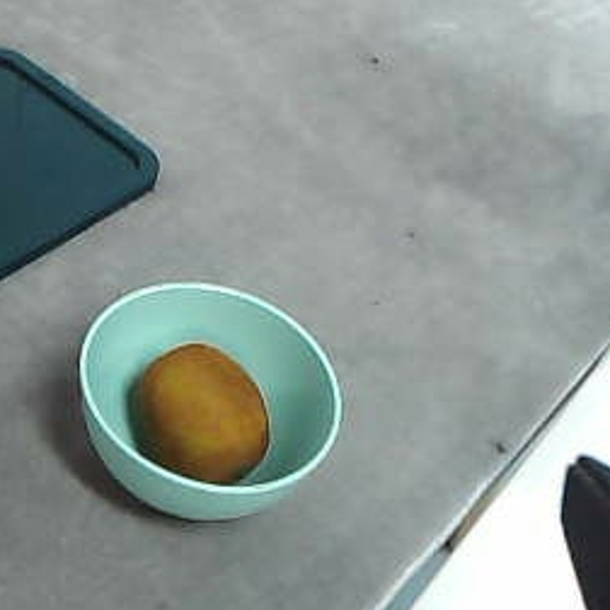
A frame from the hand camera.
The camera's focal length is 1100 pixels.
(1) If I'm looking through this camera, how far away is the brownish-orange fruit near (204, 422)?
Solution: The brownish-orange fruit near (204, 422) sits about 49cm away.
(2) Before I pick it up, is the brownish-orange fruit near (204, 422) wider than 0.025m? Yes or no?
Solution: yes
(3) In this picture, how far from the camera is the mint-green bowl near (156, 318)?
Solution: Somewhere near 53cm.
